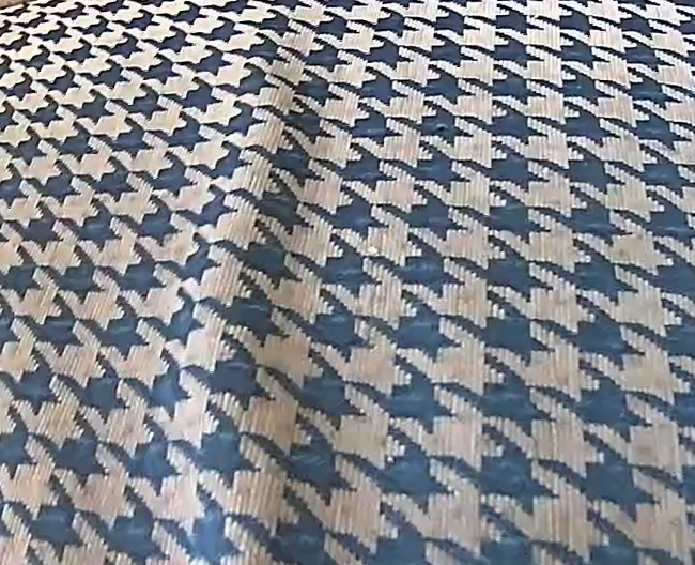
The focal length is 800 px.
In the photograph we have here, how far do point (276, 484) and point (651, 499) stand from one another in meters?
0.097

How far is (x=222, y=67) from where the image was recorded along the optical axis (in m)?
0.330

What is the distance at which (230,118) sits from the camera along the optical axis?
308 millimetres

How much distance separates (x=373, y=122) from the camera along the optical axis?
0.294m

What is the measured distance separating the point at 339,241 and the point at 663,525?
0.135 m

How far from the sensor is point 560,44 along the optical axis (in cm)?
31.1

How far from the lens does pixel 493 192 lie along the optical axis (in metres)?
0.263

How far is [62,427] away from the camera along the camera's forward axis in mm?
233

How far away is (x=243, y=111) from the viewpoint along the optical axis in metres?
0.308

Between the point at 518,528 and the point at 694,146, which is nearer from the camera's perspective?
the point at 518,528

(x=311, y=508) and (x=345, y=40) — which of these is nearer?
(x=311, y=508)

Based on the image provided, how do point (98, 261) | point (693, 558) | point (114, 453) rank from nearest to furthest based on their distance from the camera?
point (693, 558)
point (114, 453)
point (98, 261)

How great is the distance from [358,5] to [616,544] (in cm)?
25.8

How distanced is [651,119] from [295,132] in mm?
131

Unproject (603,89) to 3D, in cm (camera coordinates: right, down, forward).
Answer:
(9.4, -7.6, 29.0)

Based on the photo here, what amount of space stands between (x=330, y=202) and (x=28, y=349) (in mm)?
114

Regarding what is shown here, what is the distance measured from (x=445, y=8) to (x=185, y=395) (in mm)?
203

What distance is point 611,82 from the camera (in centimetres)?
29.1

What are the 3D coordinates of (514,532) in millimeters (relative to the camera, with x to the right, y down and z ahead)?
(40, 61, 186)

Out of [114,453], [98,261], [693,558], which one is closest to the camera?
[693,558]

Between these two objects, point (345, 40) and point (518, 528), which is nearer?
point (518, 528)

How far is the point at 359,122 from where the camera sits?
0.972ft

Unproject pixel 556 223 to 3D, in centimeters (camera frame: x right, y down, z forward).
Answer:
(6.6, -2.0, 25.0)
